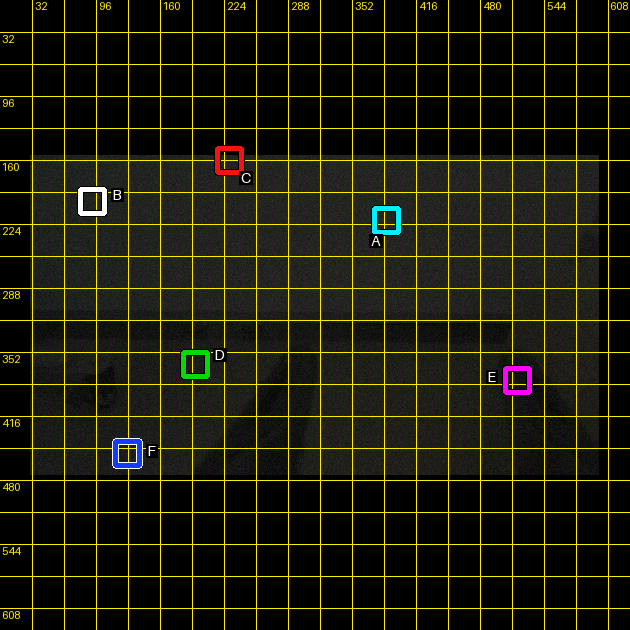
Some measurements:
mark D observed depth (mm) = 815
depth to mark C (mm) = 634
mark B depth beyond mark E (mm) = 620
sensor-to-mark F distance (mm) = 682
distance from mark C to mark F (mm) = 426
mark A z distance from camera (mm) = 644
